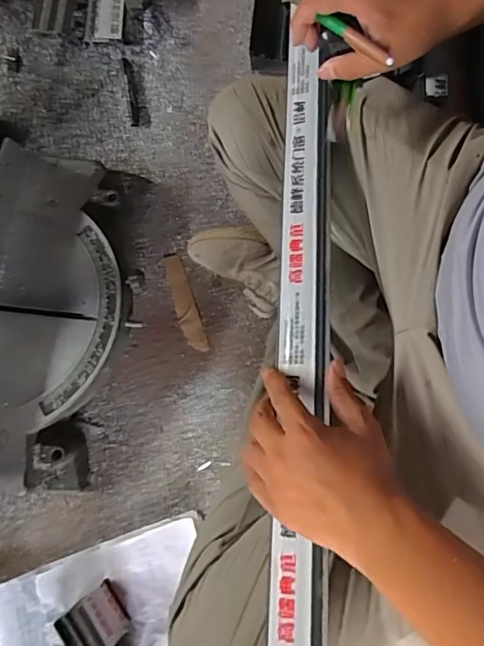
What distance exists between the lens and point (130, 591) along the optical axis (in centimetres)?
78.8

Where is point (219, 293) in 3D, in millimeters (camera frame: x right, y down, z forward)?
(-31, -56, 811)

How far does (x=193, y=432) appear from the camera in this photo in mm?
802

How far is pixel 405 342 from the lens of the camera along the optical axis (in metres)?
0.486

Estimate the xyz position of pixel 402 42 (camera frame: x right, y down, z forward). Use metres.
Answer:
(0.140, -0.245, 0.393)

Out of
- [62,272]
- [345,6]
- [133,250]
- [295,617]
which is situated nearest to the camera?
[345,6]

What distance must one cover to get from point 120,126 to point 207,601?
2.290ft

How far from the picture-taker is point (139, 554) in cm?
78.9

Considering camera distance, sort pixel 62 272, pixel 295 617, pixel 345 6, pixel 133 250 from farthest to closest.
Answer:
pixel 133 250 > pixel 62 272 > pixel 295 617 > pixel 345 6

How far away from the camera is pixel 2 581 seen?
80.2 centimetres

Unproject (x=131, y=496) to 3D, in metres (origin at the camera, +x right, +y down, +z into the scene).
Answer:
(-0.151, 0.235, 0.800)

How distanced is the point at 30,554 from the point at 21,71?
772mm

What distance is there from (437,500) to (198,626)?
25.8 centimetres

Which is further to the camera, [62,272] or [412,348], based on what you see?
[62,272]

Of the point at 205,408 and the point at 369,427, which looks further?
the point at 205,408

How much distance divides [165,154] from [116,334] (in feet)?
1.036

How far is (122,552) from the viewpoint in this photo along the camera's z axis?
0.792 metres

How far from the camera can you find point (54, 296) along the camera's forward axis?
75.5 cm

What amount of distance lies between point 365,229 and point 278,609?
34.9 centimetres

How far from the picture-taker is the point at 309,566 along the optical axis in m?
0.453

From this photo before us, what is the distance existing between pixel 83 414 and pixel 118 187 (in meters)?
0.347

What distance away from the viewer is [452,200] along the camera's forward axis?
45.2 cm

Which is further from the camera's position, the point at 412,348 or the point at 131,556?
the point at 131,556
